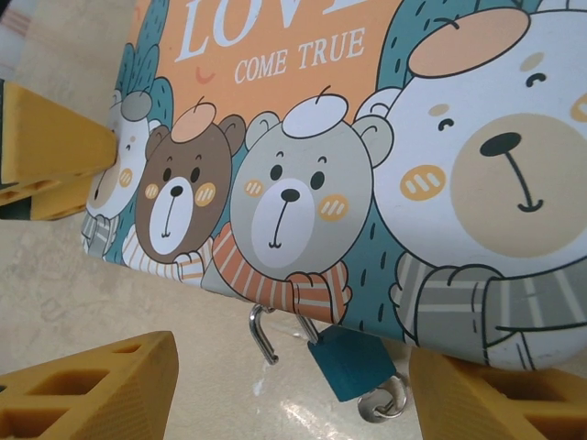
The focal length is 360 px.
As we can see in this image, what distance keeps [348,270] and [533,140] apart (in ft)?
0.139

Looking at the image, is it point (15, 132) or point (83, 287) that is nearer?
point (15, 132)

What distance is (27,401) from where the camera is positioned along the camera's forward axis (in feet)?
0.201

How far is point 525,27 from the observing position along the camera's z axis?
0.220 feet

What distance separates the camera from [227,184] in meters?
0.107

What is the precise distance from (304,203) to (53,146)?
101 millimetres

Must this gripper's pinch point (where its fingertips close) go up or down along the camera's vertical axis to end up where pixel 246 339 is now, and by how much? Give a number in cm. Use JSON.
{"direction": "down", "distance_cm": 2.8}

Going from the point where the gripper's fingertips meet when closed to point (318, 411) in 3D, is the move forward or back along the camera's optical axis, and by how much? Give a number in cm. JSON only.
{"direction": "forward", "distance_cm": 6.0}

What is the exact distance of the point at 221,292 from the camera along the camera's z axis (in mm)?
100

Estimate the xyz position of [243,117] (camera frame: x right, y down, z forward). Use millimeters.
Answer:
(-14, -30, 108)

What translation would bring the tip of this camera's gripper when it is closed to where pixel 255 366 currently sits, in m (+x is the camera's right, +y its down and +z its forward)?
(-0.018, 0.039, 0.084)

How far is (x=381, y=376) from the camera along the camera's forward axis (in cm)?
12.6

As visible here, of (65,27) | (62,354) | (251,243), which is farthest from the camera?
(65,27)

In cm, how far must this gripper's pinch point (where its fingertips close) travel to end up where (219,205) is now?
4.5

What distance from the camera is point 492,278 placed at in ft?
0.205

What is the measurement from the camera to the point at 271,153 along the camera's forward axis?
99mm

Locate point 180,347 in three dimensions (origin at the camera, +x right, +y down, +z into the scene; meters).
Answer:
(-0.065, 0.077, 0.212)

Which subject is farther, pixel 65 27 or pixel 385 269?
pixel 65 27

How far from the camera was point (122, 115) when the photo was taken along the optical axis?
153mm

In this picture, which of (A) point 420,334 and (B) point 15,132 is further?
(B) point 15,132

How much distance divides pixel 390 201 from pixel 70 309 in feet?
1.025

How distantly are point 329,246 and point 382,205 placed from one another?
0.015 metres

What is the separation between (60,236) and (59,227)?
1.1 centimetres

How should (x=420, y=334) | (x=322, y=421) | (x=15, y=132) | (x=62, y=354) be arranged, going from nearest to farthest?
(x=420, y=334)
(x=15, y=132)
(x=322, y=421)
(x=62, y=354)

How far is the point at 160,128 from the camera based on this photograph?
0.133m

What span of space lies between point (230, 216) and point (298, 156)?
0.026m

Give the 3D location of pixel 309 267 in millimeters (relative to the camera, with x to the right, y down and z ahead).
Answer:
(4, 12, 84)
